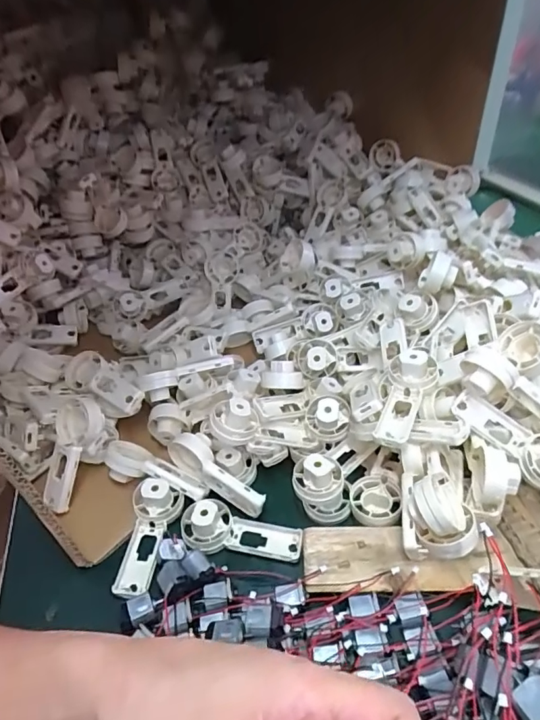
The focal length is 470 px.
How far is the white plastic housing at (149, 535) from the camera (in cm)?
35.8
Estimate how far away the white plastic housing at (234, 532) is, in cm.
35.8
